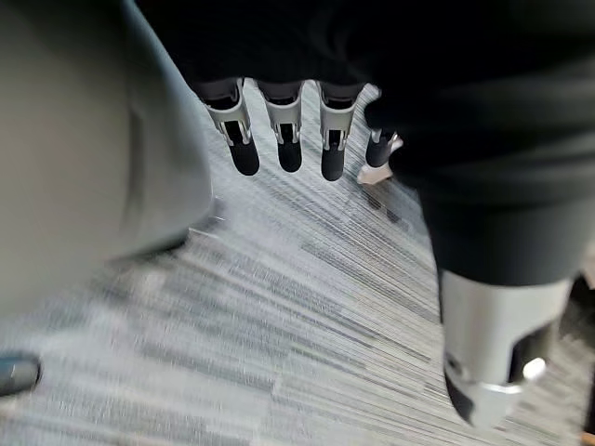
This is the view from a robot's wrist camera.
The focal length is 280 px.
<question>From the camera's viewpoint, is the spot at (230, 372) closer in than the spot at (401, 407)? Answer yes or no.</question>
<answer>Yes</answer>
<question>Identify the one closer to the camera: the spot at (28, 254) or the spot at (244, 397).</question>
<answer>The spot at (28, 254)</answer>
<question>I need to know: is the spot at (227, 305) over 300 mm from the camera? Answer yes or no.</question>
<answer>Yes</answer>
